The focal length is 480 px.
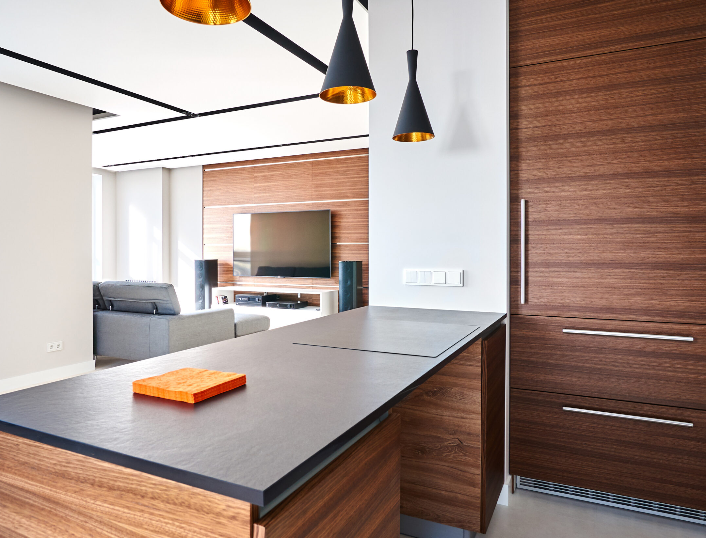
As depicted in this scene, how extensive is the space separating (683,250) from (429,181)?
41.9 inches

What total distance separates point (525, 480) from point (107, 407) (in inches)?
79.2

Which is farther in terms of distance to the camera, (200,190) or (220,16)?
(200,190)

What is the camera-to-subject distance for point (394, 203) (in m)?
2.38

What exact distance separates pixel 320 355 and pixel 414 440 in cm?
71

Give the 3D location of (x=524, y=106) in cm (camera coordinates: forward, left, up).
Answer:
(215, -75, 71)

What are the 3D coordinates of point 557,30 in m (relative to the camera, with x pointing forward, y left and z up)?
(2.08, -0.86, 1.01)

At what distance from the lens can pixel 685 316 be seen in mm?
1890

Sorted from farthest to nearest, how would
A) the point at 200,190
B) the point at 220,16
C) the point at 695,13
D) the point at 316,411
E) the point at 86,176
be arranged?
the point at 200,190 > the point at 86,176 > the point at 695,13 > the point at 220,16 > the point at 316,411

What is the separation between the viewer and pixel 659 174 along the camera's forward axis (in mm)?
1929

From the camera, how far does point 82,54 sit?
10.8 ft

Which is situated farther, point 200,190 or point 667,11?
point 200,190

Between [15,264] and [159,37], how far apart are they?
7.61 ft

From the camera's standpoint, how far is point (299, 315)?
675 centimetres

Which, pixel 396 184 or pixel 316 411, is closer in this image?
pixel 316 411

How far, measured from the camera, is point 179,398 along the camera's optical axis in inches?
34.3

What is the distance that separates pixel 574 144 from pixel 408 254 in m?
0.85

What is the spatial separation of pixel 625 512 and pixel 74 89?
15.5 feet

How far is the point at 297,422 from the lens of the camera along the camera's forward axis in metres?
0.76

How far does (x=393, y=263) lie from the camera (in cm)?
238

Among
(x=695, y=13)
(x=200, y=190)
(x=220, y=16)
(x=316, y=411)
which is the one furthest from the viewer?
(x=200, y=190)

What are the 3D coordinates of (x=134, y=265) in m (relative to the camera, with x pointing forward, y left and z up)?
(7.89, 3.63, 0.05)

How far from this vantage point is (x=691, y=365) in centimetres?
188
